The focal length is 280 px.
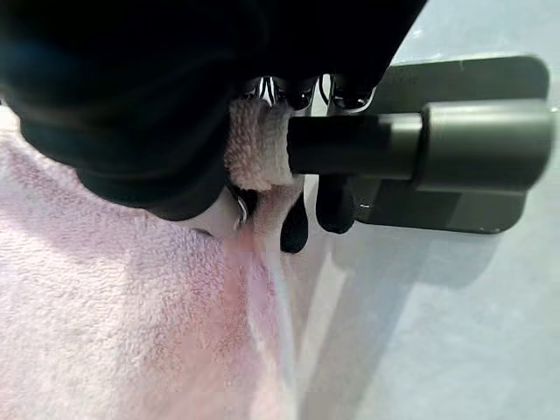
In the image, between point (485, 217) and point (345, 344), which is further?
point (345, 344)

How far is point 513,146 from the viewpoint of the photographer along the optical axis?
2.83 inches

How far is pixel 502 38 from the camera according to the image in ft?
0.453

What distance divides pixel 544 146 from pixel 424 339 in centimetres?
14.6

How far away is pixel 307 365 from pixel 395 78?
202mm

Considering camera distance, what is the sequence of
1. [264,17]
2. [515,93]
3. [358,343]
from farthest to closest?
[358,343], [515,93], [264,17]

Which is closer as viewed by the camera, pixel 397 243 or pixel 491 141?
pixel 491 141

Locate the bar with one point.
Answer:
(350,143)

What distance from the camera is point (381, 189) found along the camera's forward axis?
17.2 cm

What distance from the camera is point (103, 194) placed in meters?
0.078

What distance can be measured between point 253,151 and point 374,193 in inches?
4.06

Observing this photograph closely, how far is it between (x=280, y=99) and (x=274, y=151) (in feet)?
0.079

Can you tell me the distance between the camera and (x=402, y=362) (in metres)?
0.183

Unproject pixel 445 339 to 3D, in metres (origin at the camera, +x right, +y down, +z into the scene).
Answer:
(0.113, 0.073, 0.172)

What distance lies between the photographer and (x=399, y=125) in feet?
0.280

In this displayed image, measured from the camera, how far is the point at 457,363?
6.75 inches

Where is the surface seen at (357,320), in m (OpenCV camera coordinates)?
(0.064, 0.068, 0.189)

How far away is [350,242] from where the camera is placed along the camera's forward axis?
0.597ft
